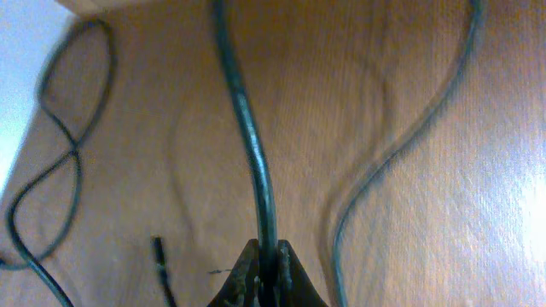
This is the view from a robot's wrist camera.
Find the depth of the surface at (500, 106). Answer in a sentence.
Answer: Looking through the camera, the surface at (500, 106) is about 6.9 inches away.
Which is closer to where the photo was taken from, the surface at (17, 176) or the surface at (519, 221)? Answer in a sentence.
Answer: The nearer to the camera, of the surface at (17, 176) and the surface at (519, 221), is the surface at (519, 221).
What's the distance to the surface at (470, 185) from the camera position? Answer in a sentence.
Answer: The distance between the camera and the surface at (470, 185) comes out to 6.6 inches.
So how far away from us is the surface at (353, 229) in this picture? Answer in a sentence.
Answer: From the viewpoint of this photo, the surface at (353, 229) is 7.2 inches away.
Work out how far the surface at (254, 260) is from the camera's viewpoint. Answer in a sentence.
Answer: The camera is separated from the surface at (254, 260) by 3.0 inches.
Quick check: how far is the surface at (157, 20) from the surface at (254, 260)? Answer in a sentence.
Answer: The real-world distance between the surface at (157, 20) and the surface at (254, 260) is approximately 13.7 inches.
